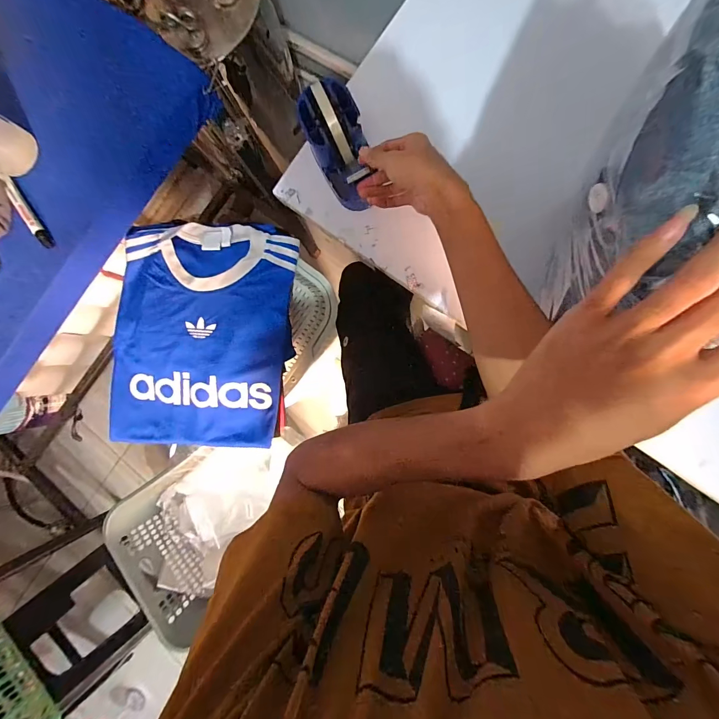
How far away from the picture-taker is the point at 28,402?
1.171 m

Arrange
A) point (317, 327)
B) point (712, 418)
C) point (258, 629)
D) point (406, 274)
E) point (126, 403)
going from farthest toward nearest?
point (712, 418)
point (317, 327)
point (126, 403)
point (406, 274)
point (258, 629)

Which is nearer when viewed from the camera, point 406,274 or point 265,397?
point 406,274

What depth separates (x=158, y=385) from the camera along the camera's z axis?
55.6 cm

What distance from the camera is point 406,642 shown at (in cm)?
22.2

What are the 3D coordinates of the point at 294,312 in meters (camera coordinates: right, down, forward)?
(-0.130, -0.095, 0.669)

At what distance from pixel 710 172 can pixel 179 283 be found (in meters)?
0.603

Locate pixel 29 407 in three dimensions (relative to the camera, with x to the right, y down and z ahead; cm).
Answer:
(-115.0, 15.9, 117.8)

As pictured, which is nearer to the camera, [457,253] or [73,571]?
[457,253]

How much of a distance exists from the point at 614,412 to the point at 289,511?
0.833ft

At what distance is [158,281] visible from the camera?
21.67 inches

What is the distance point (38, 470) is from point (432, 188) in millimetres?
1629

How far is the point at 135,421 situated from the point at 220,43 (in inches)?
32.23

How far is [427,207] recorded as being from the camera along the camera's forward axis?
0.358m

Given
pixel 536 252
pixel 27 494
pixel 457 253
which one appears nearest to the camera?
pixel 457 253

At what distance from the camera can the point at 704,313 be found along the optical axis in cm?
16.5

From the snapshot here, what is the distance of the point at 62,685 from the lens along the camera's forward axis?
898 millimetres

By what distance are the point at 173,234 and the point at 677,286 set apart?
61.4cm

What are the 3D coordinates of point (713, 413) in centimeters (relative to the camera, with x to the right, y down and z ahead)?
(85.0, 12.5, 88.0)

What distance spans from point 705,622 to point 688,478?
1.046m

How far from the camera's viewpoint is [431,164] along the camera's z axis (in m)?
0.345

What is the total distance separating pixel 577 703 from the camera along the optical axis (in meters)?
0.176

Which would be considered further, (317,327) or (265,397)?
(317,327)
